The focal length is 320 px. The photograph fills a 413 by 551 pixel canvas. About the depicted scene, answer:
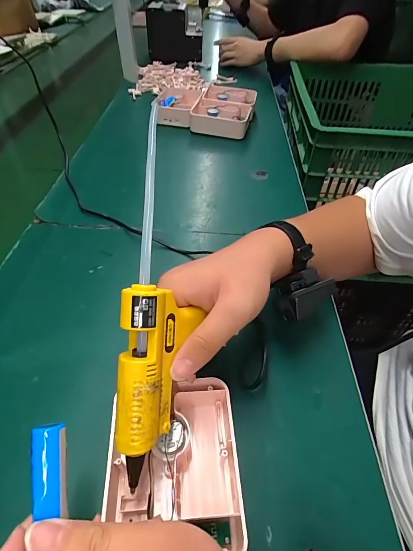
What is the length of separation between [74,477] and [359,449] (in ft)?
0.851

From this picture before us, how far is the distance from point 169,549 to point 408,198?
0.360m

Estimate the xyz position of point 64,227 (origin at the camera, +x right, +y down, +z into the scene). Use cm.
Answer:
(-21.6, -7.3, 48.5)

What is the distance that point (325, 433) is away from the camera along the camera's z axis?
306 mm

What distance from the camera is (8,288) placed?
0.397 metres

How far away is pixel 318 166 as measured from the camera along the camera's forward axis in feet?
2.135

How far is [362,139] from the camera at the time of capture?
59.9cm

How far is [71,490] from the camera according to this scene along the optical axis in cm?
26.9

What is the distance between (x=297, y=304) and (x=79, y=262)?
29.9 cm

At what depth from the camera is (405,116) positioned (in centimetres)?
96.9

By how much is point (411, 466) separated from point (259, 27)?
144.2cm

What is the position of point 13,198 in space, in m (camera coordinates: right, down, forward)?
(-0.452, -0.180, 0.746)

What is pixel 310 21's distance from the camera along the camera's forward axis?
107.1 centimetres

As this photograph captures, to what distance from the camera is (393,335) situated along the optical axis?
1.066 metres

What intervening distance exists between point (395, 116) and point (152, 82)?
0.739m

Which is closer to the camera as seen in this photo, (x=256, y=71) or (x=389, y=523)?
(x=389, y=523)

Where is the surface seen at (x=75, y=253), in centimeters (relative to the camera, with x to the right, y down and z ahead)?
(-18.7, -3.1, 45.2)

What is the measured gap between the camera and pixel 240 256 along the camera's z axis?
0.920ft

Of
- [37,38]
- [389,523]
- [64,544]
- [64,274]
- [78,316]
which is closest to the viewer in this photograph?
[64,544]

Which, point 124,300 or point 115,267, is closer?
point 124,300

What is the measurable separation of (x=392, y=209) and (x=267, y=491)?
30.8 centimetres

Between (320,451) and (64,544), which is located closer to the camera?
(64,544)

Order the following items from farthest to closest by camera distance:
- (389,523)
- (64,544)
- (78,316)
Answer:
(78,316)
(389,523)
(64,544)
